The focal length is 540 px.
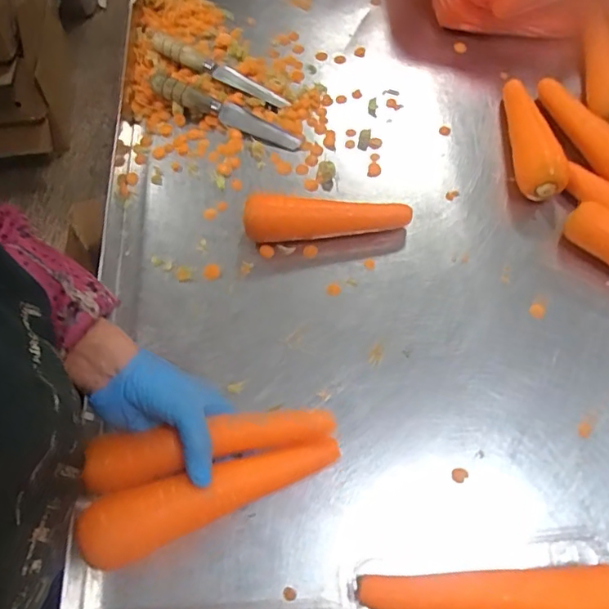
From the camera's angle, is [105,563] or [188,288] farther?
[188,288]

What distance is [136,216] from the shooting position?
2.024 ft

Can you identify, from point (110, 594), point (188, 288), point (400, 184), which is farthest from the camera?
point (400, 184)

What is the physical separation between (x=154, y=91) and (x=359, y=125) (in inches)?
10.22

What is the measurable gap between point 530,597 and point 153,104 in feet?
2.153

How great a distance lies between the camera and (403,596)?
430mm

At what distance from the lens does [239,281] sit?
1.901 ft

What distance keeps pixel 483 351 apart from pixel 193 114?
17.61 inches

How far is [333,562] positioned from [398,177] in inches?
16.53

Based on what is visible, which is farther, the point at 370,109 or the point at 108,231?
the point at 370,109

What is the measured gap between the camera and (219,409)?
44.8 cm

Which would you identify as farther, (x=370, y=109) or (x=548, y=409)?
(x=370, y=109)

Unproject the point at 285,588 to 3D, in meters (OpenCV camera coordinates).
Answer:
(-0.016, 0.242, 0.454)

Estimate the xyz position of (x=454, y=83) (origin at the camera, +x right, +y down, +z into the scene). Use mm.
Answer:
(193, -283, 700)

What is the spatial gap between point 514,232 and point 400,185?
0.456 feet

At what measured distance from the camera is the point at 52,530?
12.89 inches

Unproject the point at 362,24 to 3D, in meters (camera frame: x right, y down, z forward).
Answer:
(0.080, -0.386, 0.750)

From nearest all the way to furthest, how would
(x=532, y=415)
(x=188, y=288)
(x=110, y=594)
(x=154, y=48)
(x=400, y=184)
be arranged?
(x=110, y=594) → (x=532, y=415) → (x=188, y=288) → (x=400, y=184) → (x=154, y=48)

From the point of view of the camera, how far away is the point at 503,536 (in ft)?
1.565

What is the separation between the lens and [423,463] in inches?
19.84

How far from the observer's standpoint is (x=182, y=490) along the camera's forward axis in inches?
15.94

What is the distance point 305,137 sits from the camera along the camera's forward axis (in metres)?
0.653

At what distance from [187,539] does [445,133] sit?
0.535 m
